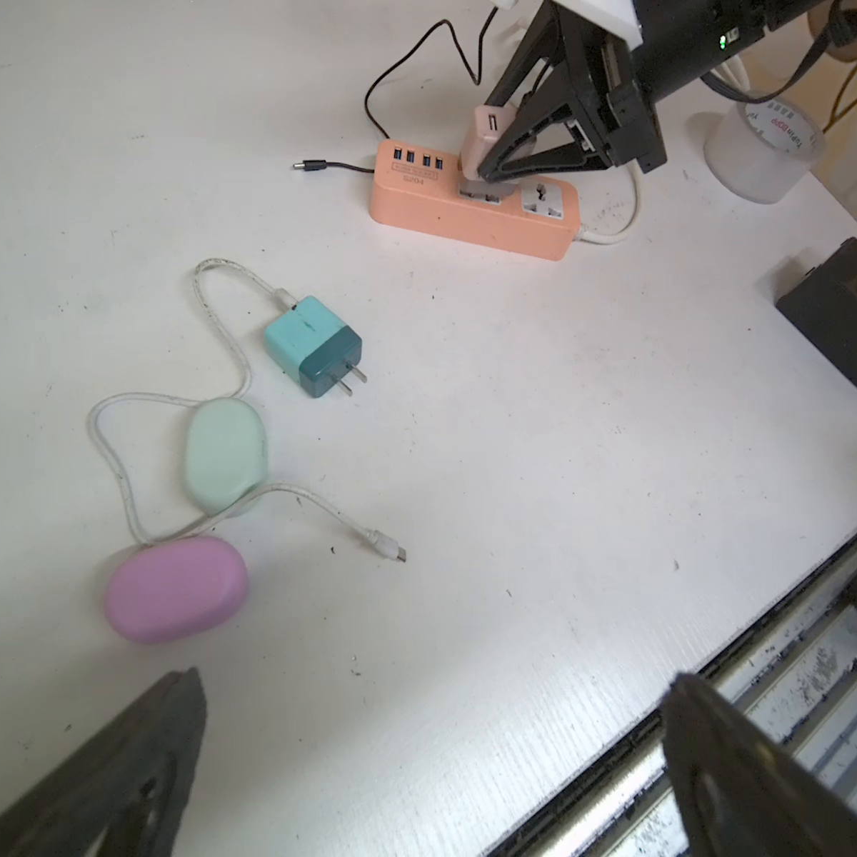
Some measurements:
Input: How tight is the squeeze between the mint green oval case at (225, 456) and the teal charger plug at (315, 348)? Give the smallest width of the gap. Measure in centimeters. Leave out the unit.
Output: 3.2
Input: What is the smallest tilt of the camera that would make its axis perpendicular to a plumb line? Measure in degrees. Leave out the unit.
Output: 63
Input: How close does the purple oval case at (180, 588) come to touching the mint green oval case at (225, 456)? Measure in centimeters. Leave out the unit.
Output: 1.4
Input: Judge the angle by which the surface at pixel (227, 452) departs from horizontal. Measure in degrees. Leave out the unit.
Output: 2
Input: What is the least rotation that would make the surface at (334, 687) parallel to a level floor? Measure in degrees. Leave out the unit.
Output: 0
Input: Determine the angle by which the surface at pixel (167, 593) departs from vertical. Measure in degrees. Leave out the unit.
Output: 87
